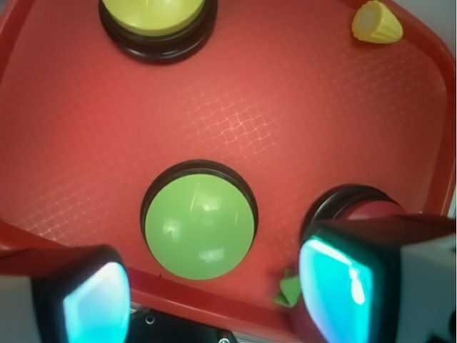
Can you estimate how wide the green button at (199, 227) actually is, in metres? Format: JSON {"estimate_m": 0.071}
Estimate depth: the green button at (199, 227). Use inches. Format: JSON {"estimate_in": 5.9}
